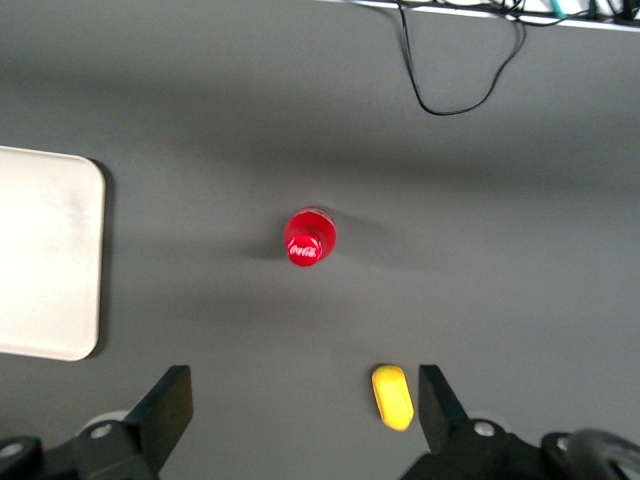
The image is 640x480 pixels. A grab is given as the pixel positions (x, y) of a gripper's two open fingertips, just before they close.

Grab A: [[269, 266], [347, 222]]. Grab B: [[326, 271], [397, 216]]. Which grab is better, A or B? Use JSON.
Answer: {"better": "A", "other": "slips"}

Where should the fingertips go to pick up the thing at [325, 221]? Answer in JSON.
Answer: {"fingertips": [[281, 225], [335, 244]]}

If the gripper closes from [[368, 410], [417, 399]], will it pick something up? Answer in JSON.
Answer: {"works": true}

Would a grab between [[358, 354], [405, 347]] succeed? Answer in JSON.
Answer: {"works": false, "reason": "misses"}

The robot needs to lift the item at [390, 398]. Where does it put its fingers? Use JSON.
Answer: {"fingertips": [[367, 397], [414, 388]]}

